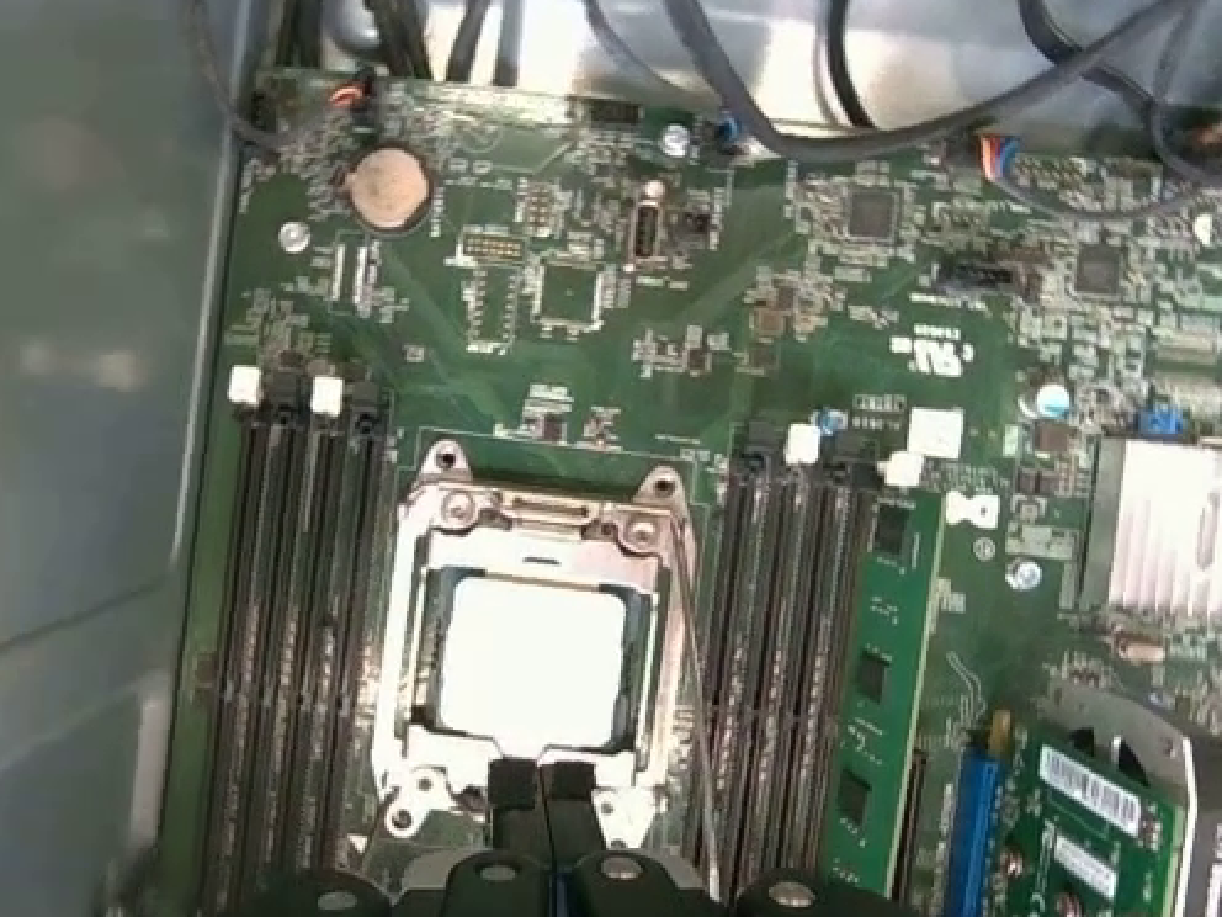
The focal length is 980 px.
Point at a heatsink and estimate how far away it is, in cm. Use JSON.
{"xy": [1183, 526], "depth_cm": 23.2}
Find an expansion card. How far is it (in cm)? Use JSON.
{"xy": [1085, 834], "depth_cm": 19.8}
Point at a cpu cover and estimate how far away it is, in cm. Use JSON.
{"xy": [530, 528], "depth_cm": 24.5}
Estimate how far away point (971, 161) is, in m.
0.246
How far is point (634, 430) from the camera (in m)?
0.250
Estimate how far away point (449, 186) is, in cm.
25.2
